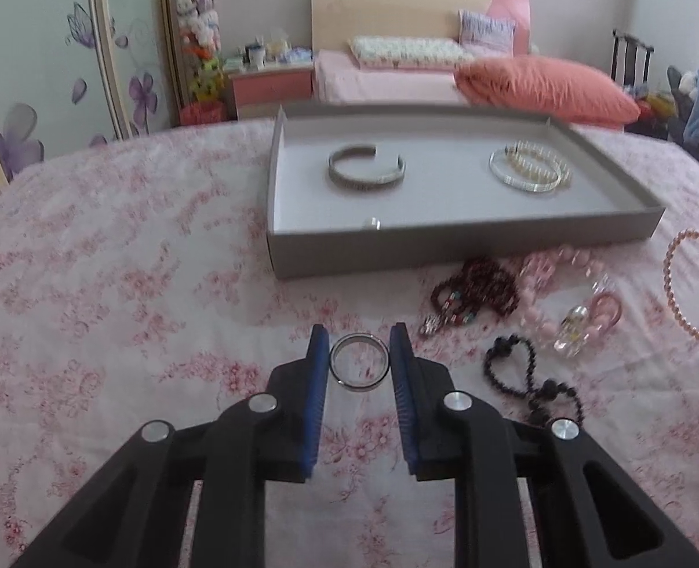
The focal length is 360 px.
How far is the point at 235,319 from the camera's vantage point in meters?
0.19

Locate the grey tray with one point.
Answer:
[477,250]

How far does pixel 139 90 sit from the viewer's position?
4.314ft

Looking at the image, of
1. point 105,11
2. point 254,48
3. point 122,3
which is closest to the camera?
point 105,11

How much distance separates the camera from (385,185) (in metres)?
0.27

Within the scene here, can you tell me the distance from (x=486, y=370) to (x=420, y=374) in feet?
0.29

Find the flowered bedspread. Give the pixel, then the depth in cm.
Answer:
(100, 334), 17.6 cm

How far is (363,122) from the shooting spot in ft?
1.11

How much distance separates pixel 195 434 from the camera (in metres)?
0.07

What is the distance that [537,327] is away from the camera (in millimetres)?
178

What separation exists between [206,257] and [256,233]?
39 millimetres

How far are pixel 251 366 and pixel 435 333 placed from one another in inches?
3.78

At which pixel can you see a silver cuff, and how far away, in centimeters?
[366,167], 29.6 centimeters

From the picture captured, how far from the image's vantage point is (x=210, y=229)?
0.24 m

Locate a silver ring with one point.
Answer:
(359, 362)

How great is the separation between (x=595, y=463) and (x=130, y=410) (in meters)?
0.19

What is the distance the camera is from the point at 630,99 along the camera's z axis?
3.241ft

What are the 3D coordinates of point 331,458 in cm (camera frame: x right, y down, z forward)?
(-0.8, 7.5, 13.9)

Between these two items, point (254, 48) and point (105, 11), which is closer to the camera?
point (105, 11)

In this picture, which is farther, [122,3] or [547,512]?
[122,3]

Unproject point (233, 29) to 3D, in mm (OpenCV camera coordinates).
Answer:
(-715, -1495, 1645)
